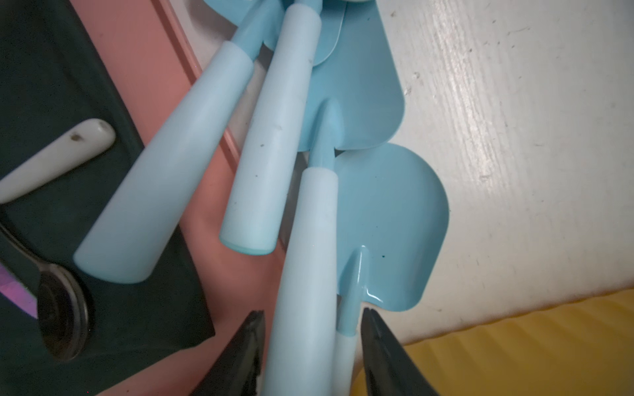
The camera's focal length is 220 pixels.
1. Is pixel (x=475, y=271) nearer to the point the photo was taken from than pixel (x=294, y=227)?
no
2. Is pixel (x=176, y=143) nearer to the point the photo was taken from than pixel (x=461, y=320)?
yes
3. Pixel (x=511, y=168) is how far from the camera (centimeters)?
12.1 cm or so.
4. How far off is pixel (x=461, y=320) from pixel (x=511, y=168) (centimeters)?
Roughly 8.8 cm.
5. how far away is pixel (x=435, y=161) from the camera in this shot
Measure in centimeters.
Roughly 12.3 cm.
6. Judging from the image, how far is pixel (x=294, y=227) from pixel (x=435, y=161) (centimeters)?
Straight line: 8.7 cm.
